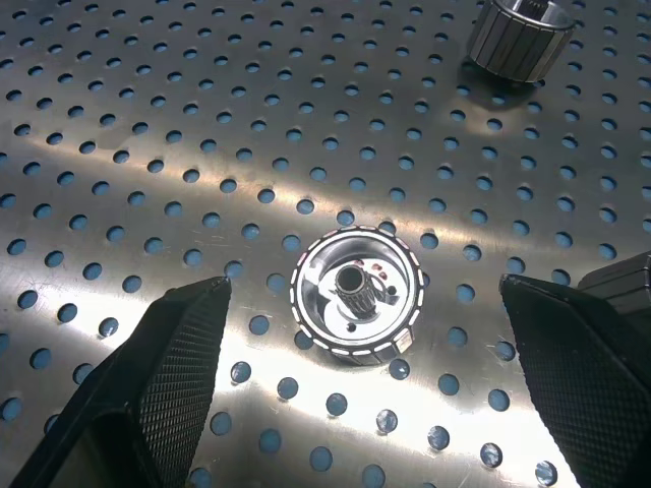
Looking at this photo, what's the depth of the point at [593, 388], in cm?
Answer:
6.6
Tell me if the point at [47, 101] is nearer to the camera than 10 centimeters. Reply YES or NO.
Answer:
NO.
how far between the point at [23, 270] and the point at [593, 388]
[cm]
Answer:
17.7
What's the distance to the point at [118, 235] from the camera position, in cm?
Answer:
15.7
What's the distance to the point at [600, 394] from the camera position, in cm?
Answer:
6.5
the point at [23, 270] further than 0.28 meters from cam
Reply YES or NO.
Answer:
NO.
